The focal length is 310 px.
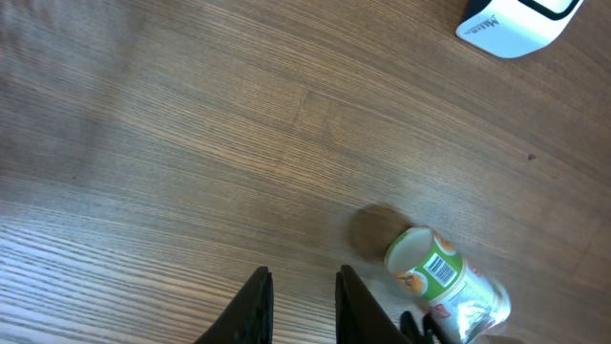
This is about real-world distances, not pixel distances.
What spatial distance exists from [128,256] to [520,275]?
1.655ft

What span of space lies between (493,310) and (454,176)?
0.502 ft

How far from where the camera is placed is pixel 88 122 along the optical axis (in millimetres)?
283

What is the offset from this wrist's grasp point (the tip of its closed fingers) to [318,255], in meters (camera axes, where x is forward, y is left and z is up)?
(0.263, -0.015, -0.062)

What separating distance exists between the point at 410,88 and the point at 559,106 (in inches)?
8.68

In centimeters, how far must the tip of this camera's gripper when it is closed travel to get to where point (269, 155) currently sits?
24.0

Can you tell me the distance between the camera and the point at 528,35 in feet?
1.02

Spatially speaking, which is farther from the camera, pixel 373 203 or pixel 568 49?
pixel 568 49

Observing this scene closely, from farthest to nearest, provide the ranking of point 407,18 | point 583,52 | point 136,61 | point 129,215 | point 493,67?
point 583,52
point 493,67
point 407,18
point 129,215
point 136,61

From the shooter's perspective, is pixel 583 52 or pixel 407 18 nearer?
pixel 407 18

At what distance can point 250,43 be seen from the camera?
304 millimetres

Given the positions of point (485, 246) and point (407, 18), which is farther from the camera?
point (485, 246)

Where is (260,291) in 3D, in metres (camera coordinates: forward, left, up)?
(0.075, 0.011, -0.029)

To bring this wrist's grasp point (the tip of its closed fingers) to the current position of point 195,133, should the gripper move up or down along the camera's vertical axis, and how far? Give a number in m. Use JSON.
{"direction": "up", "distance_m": 0.073}

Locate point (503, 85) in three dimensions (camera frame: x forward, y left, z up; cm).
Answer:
(37.7, -24.2, 10.7)

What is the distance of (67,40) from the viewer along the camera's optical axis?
0.27m

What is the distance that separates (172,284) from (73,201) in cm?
12.5

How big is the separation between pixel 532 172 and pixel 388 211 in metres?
0.21

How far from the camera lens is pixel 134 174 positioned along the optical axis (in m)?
0.30

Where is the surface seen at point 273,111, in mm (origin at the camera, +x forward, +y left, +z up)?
(320, 34, 63)

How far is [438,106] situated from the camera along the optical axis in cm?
36.2

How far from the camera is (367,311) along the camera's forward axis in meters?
0.07

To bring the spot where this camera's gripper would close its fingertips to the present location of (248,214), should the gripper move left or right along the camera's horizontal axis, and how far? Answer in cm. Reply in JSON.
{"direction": "left", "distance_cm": 6.1}

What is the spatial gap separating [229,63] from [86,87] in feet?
0.43

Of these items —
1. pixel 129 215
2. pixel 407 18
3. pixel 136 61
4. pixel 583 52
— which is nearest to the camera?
pixel 136 61

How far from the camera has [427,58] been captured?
1.144ft

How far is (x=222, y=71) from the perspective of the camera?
30.2 cm
